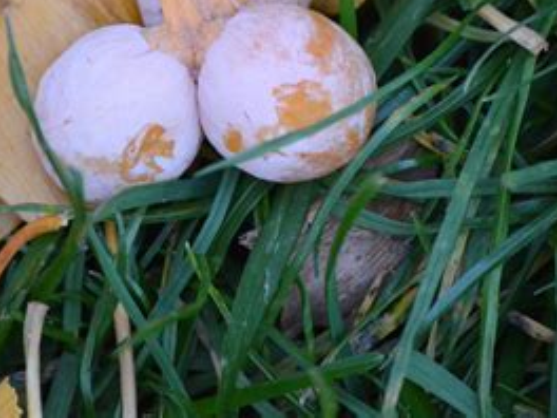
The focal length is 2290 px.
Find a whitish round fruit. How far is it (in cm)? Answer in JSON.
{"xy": [285, 91], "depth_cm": 30.0}
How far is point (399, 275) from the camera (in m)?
0.319
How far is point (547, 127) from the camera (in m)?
0.326
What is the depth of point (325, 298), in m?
0.314
